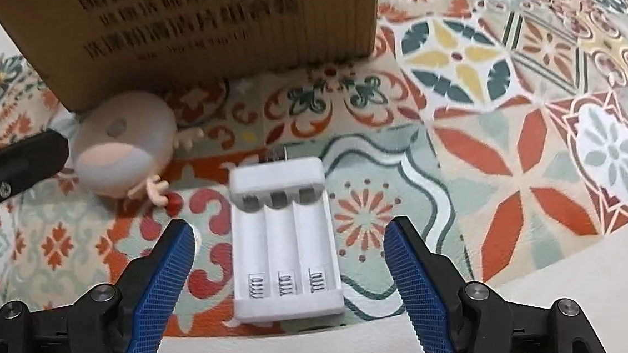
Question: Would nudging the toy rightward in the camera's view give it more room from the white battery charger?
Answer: No.

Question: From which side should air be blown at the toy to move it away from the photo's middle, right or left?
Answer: Right.

